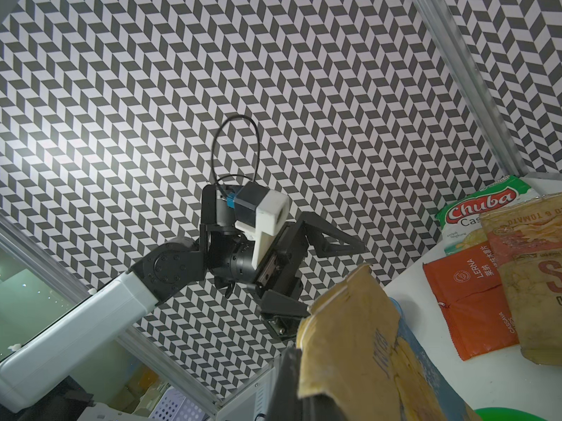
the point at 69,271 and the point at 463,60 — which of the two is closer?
the point at 463,60

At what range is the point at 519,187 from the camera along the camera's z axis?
0.488m

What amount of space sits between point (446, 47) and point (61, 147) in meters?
0.842

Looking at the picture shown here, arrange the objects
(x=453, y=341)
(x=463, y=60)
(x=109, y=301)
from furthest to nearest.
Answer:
1. (x=463, y=60)
2. (x=453, y=341)
3. (x=109, y=301)

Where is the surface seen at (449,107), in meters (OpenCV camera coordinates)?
(0.377, -0.216, 0.525)

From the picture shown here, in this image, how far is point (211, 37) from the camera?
1.582ft

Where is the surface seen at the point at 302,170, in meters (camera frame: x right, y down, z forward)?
(0.053, -0.085, 0.549)

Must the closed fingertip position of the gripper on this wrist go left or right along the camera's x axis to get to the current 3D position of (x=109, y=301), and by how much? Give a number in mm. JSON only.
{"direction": "left", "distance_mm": 218}

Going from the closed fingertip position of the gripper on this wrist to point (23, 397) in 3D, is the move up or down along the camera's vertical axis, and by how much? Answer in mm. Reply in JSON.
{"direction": "down", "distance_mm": 151}

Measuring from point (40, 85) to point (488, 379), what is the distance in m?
0.910

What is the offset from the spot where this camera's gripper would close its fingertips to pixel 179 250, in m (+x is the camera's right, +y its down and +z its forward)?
(-0.136, -0.006, 0.209)

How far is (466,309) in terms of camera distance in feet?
1.240

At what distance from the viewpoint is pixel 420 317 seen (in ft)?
1.439

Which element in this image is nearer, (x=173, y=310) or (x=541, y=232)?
(x=541, y=232)

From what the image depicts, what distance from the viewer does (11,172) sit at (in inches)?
21.26

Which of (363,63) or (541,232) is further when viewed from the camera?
(363,63)

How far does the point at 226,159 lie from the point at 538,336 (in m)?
0.577

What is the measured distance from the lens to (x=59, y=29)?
1.575ft

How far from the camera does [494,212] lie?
18.58 inches

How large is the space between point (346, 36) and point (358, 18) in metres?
0.035

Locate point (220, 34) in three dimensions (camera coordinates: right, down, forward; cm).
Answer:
(-11.9, -32.3, 48.1)

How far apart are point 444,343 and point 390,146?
1.257 ft

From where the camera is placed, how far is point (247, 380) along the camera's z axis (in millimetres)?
683

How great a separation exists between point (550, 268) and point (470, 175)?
0.294 metres

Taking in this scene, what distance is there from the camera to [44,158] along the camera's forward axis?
21.05 inches

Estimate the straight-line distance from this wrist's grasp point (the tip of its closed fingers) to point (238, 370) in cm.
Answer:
70.5

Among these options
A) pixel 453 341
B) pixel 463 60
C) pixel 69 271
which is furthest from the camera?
pixel 69 271
